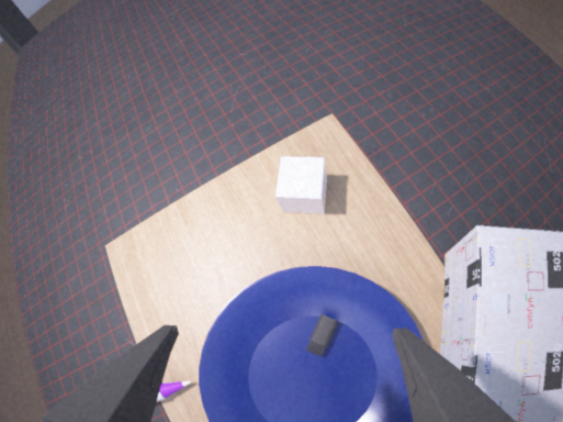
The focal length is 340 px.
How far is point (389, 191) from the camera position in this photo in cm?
30.7

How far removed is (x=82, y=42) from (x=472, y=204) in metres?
0.695

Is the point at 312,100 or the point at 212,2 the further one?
the point at 212,2

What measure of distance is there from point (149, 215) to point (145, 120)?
13.6 centimetres

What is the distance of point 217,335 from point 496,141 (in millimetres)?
338

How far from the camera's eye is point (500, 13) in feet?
5.085

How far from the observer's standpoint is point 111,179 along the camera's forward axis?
1.230 ft

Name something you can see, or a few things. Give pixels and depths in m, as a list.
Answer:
- block (302,185): 0.283 m
- plug (322,335): 0.258 m
- plate (301,388): 0.255 m
- box (537,337): 0.165 m

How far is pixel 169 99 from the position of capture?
1.325ft

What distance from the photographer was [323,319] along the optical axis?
10.36 inches

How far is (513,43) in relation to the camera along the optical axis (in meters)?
0.347

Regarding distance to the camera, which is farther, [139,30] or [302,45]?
[139,30]

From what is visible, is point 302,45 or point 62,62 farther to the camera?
point 62,62

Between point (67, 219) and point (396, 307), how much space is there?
1.268 feet

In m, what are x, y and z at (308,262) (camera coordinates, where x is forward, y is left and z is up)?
(0.297, -0.024, -0.045)

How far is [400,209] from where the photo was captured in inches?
11.77

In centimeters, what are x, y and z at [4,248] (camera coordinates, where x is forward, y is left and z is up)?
(157.6, 169.3, -23.6)

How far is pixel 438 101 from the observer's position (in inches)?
13.12
